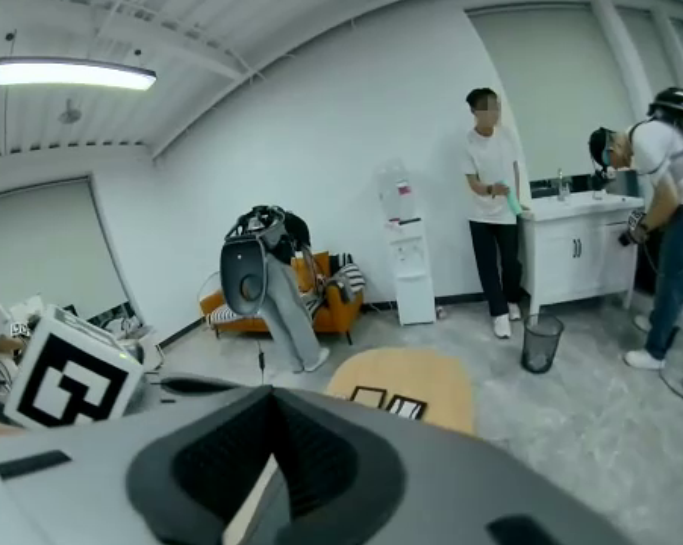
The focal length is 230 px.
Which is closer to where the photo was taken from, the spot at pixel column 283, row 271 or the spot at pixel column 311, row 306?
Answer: The spot at pixel column 283, row 271 is in front.
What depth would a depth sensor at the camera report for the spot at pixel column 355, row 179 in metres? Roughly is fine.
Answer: Depth: 1.9 m.
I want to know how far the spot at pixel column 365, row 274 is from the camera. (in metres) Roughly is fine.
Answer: That's 2.1 m.
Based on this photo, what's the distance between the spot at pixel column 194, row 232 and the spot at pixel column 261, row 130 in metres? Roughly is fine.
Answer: Roughly 1.5 m.
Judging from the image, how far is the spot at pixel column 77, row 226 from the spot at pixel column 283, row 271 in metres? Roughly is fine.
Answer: About 2.6 m, straight-line.
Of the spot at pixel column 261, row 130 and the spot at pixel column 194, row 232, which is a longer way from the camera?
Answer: The spot at pixel column 194, row 232 is further away.
